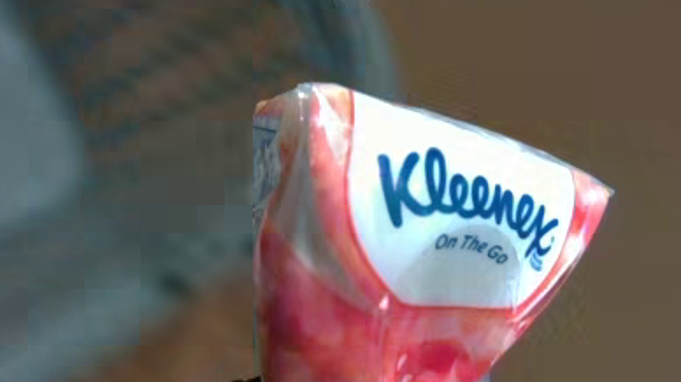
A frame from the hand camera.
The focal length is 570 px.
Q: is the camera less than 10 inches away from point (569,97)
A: no
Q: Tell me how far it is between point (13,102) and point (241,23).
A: 6.4 inches
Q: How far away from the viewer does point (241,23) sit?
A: 16.3 inches
